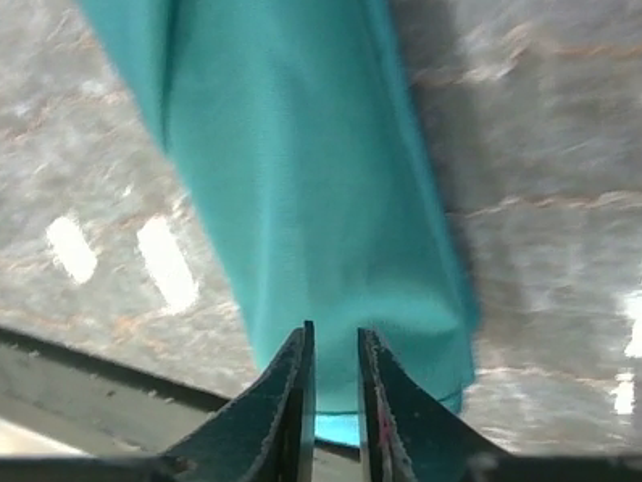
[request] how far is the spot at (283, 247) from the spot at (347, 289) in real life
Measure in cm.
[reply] About 2.0 centimeters.
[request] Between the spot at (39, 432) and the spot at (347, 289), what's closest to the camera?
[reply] The spot at (347, 289) is closest.
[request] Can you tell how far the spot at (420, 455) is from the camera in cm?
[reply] 7.5 centimeters.
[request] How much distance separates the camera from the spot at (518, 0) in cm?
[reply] Somewhere near 12.8 centimeters.
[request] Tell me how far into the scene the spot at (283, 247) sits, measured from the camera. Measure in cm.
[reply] Roughly 16.7 centimeters from the viewpoint.
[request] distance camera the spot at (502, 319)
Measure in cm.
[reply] Around 19.1 centimeters.
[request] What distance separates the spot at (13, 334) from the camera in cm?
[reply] It's about 38.3 centimeters away.
